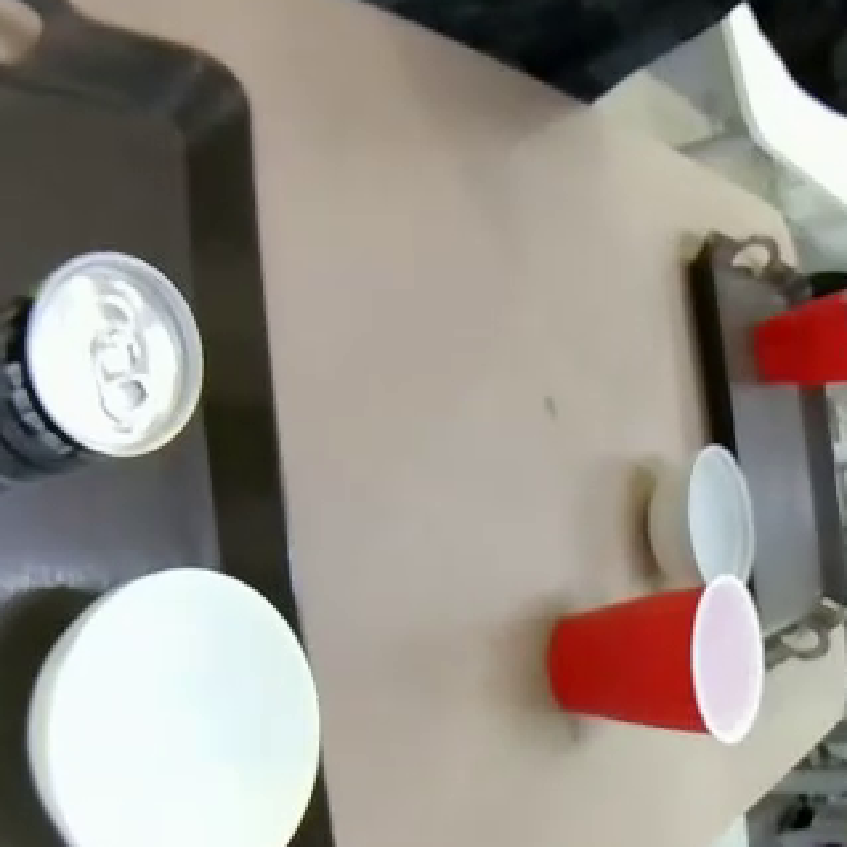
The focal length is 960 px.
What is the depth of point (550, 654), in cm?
60.6
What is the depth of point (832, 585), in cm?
106.4
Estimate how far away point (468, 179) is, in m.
0.569
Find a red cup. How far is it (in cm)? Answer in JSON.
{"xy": [675, 662], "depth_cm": 54.1}
